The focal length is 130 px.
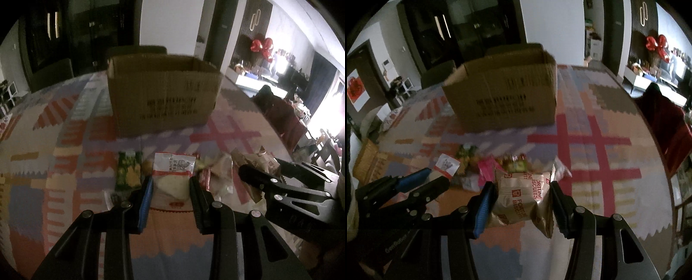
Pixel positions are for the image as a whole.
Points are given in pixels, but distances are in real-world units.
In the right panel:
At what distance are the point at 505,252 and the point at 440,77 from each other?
1063 mm

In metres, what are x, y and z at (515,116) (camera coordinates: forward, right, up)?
(0.290, -0.014, 0.071)

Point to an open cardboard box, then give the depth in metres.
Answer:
(506, 94), 0.242 metres

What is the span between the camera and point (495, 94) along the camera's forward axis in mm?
239

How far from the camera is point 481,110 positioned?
0.274 meters

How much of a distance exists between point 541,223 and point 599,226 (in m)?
0.045

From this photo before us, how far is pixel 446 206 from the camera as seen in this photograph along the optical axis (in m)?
0.228

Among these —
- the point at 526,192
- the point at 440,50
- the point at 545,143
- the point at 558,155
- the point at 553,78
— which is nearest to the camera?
the point at 526,192

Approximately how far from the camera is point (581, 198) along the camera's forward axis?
206 mm

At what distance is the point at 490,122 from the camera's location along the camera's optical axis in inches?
12.00

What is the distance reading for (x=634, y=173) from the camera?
0.676 feet

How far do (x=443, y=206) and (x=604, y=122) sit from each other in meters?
0.433

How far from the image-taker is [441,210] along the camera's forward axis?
0.223 m

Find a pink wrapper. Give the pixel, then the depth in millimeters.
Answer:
[486, 170], 229 millimeters

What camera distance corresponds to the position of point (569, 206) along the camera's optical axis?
8.0cm

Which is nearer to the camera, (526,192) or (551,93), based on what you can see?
(526,192)

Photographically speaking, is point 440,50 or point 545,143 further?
point 440,50

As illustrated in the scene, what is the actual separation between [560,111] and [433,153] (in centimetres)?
37.9

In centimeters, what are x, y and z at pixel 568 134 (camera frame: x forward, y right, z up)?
(29.2, 10.8, 3.3)

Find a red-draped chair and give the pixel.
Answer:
(665, 120)

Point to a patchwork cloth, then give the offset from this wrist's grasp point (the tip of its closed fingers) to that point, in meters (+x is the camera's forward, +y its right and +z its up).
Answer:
[595, 150], offset (0.127, 0.157, 0.031)
